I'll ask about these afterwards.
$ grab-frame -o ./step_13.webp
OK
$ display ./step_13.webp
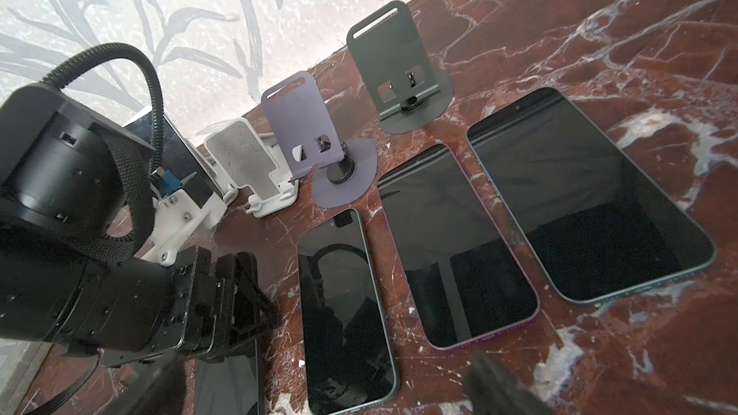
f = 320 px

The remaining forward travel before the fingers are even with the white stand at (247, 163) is 10.7 in.
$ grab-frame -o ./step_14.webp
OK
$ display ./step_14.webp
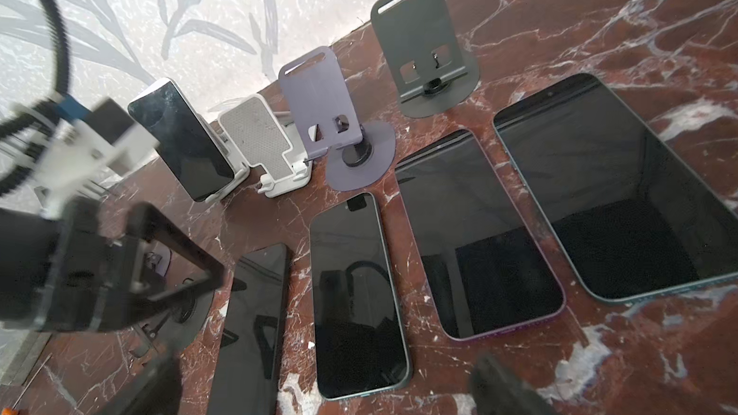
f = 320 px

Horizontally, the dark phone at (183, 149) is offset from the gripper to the left.
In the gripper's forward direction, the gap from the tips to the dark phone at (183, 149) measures 13.0 in.
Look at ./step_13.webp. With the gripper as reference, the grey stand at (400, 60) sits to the right.
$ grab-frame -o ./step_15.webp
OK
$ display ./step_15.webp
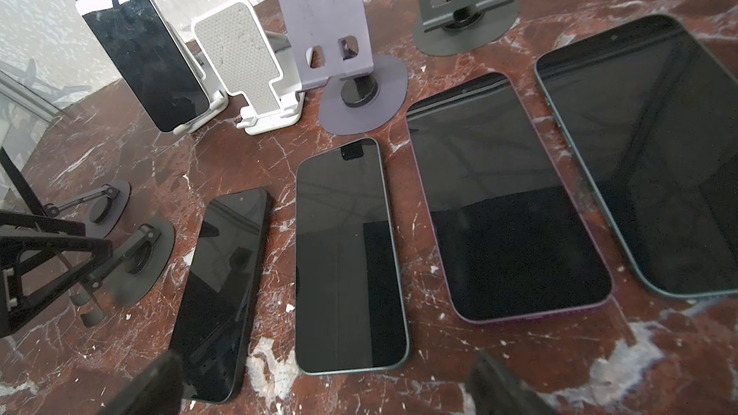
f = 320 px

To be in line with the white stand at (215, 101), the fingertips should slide 4.5 in left.
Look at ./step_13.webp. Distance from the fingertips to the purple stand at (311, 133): 8.8 in.
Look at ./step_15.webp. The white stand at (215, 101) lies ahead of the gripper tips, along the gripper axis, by 11.7 in.
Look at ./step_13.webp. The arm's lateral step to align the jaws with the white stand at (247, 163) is 3.1 in left.
